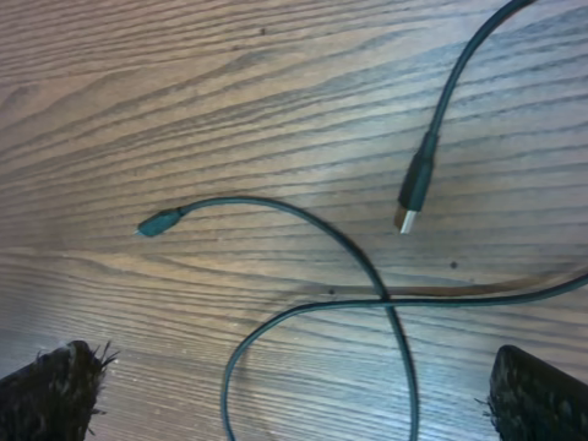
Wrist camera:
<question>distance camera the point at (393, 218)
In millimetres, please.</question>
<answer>209 millimetres</answer>
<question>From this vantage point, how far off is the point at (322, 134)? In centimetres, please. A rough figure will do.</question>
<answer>21 centimetres</answer>
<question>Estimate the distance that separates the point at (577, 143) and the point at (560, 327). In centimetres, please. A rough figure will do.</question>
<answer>9 centimetres</answer>
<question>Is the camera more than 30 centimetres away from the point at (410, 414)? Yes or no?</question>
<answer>no</answer>
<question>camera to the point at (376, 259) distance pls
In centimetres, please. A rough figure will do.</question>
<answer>22 centimetres</answer>
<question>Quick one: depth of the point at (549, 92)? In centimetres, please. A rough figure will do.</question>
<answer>17 centimetres</answer>
